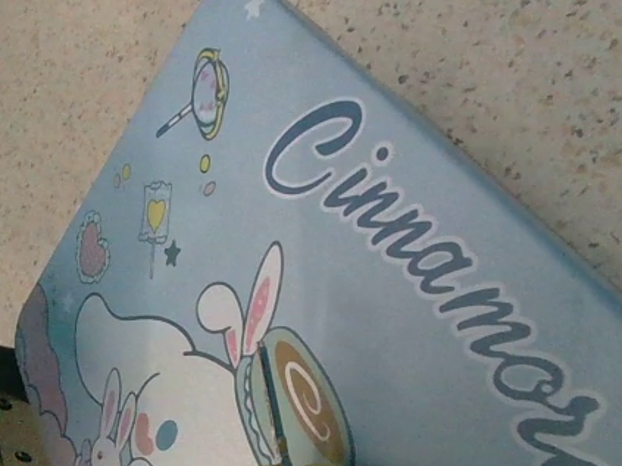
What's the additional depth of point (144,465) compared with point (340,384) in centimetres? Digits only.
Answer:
2.6
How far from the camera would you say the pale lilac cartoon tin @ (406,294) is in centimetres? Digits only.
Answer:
9.3
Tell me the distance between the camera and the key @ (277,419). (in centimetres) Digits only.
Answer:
10.3
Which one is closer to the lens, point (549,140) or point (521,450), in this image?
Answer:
point (521,450)
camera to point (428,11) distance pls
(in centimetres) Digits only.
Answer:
19.1
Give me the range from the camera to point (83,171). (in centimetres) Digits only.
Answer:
30.9
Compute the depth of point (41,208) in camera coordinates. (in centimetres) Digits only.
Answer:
33.3
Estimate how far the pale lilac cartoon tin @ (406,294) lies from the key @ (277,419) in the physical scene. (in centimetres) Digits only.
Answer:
3.4
